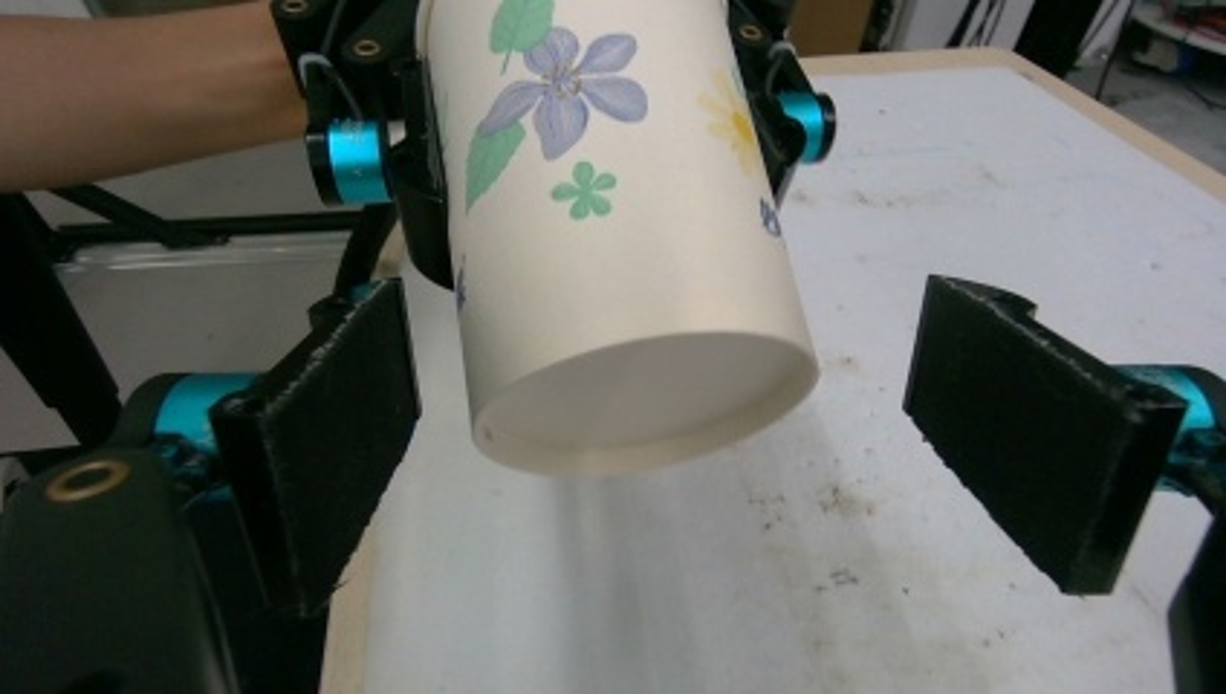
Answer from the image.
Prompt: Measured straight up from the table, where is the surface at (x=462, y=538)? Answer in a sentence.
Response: Its height is 0.0 cm.

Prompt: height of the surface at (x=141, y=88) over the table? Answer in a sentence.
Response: It's 9.4 cm up.

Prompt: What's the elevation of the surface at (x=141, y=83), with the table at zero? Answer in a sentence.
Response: It's 9.6 cm up.

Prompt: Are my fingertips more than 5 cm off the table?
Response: yes

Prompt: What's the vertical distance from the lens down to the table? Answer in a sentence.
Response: The camera is at 21.1 cm.

